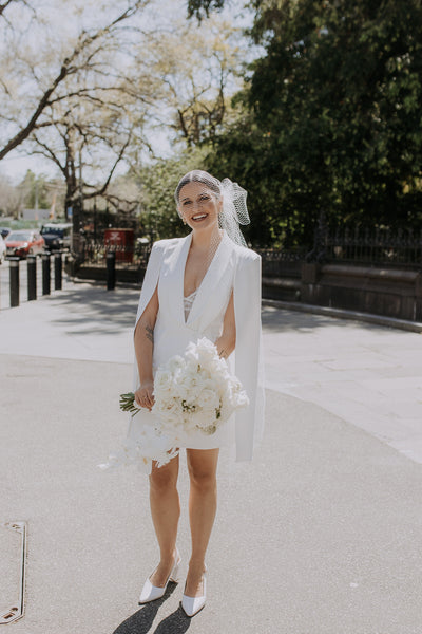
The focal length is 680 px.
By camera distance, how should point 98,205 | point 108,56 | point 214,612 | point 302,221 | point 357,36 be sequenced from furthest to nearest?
1. point 98,205
2. point 108,56
3. point 302,221
4. point 357,36
5. point 214,612

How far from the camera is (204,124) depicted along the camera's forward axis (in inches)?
1496

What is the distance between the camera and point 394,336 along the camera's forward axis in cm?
1047

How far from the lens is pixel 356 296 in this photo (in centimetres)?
1293

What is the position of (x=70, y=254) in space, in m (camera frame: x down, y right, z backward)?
(-2.23, -5.01, -24.33)

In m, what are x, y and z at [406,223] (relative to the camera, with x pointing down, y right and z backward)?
(-2.17, 4.56, -15.92)

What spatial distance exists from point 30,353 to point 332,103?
9.11 metres

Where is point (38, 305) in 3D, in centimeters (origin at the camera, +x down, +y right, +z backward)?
(-23, -360, -1429)

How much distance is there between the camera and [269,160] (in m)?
14.3

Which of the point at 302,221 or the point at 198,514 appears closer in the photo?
the point at 198,514

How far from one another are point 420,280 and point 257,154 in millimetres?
5045

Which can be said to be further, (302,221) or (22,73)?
(22,73)

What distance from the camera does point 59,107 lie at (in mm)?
27266

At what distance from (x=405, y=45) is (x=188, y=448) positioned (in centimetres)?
1274

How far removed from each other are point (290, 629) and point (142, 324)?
135 cm

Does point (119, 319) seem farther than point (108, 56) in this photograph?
No

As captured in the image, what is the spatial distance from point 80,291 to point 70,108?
1119 centimetres

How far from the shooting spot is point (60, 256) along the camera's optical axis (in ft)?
62.3

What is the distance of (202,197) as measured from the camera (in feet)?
9.41

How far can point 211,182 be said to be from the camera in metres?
2.91

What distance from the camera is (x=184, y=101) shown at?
3619 cm

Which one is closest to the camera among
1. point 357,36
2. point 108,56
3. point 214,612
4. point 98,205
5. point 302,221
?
point 214,612

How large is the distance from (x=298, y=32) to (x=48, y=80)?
46.5 feet
